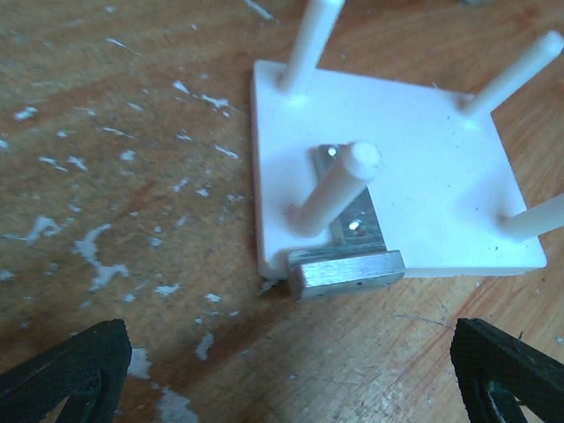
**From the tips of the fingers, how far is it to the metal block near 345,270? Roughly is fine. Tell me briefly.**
4 centimeters away.

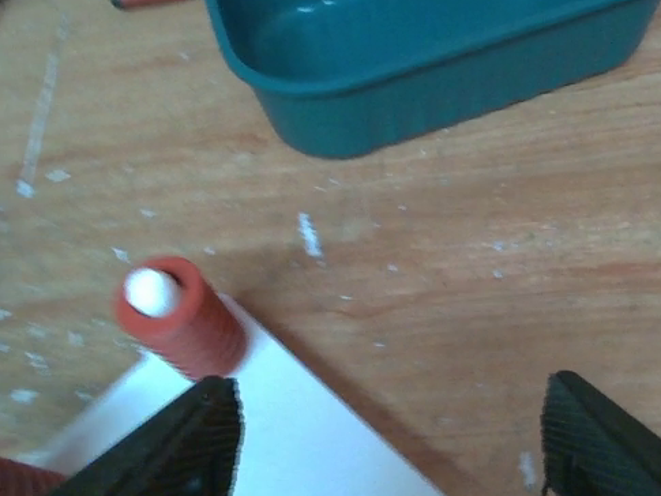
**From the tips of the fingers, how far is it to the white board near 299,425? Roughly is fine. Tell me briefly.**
11 centimeters away.

